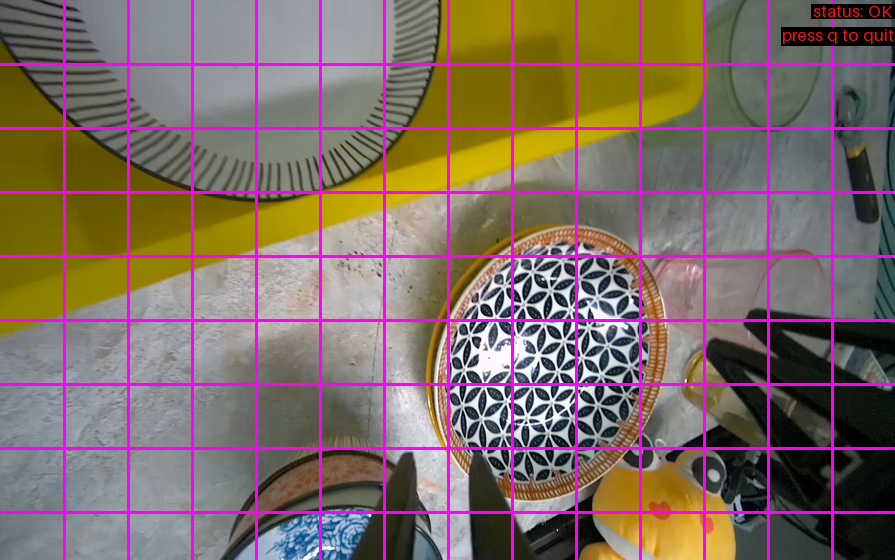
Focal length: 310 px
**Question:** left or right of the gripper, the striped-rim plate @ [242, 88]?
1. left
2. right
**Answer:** 1

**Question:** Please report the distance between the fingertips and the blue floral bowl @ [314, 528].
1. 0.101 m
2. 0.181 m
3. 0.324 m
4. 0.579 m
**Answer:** 1

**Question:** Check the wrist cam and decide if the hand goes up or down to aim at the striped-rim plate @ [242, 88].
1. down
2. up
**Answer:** 2

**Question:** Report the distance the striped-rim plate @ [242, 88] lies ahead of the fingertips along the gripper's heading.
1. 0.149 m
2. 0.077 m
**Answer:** 1

